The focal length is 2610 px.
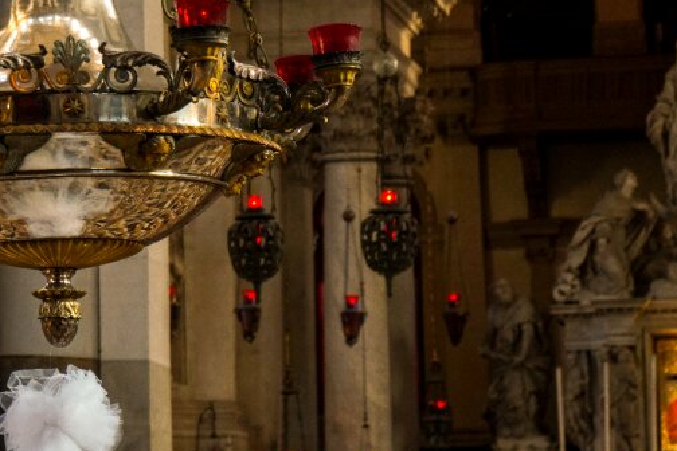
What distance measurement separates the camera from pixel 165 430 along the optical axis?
38.9ft

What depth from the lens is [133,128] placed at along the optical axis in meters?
5.22

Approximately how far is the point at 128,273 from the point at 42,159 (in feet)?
21.1

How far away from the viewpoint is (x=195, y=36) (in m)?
5.14

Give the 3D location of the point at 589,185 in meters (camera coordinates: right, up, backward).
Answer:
(2.48, 0.39, -25.92)

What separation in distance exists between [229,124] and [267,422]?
1399 cm

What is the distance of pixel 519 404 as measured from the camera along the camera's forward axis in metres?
21.9

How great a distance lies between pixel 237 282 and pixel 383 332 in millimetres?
1304

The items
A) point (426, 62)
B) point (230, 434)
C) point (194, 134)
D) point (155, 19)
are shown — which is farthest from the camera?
point (426, 62)

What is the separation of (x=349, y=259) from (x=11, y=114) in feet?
47.5

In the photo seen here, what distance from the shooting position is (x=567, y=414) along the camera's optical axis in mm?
21207

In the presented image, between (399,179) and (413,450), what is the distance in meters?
2.34

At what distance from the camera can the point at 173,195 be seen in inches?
219

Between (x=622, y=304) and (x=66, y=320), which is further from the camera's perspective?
(x=622, y=304)

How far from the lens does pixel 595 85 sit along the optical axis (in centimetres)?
2527

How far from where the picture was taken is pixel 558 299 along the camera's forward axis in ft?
69.0

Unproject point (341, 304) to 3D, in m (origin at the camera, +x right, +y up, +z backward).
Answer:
(0.02, -0.59, -19.50)

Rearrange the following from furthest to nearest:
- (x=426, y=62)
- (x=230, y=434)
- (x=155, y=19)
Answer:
(x=426, y=62), (x=230, y=434), (x=155, y=19)

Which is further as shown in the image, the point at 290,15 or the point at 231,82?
the point at 290,15

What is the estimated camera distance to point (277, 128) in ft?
18.5

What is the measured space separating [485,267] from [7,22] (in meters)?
20.5

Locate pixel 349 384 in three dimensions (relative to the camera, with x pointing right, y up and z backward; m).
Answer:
(0.09, -1.19, -19.61)

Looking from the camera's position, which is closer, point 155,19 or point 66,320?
point 66,320
